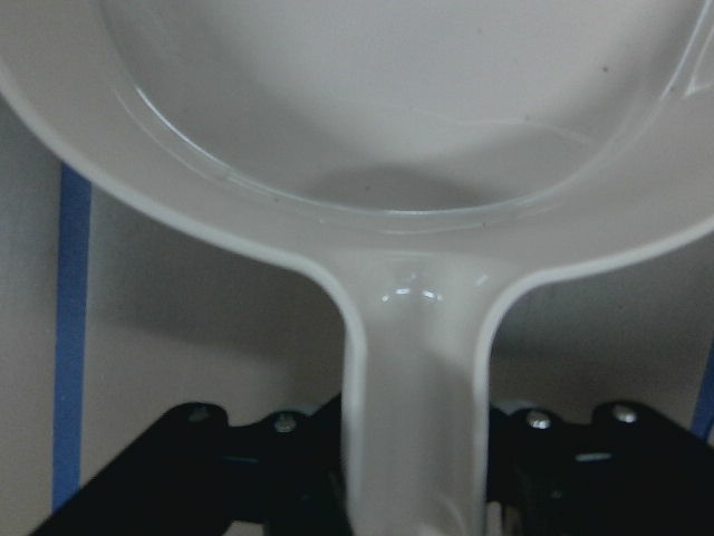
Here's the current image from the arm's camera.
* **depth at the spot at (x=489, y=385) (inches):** 7.4
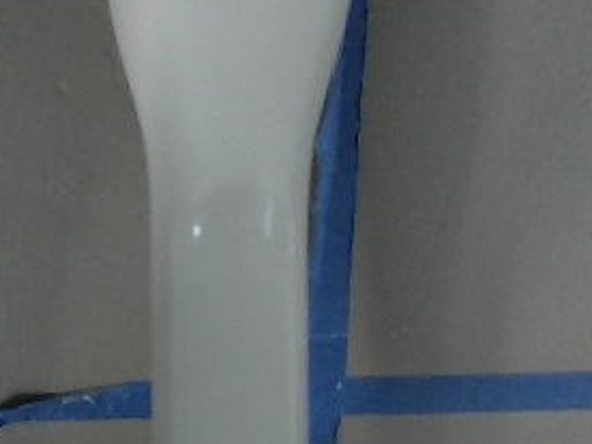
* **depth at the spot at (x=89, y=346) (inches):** 8.4
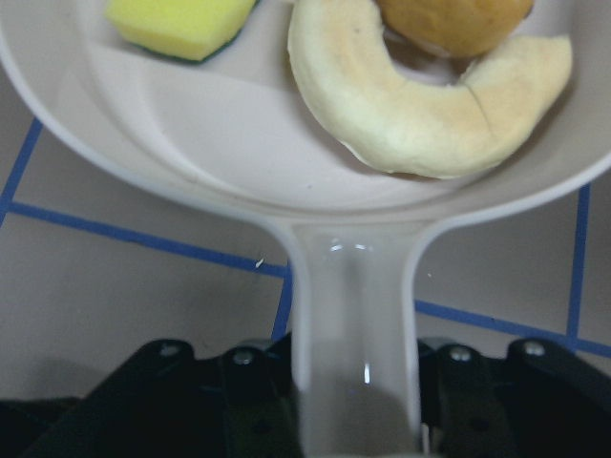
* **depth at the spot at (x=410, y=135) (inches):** 6.0
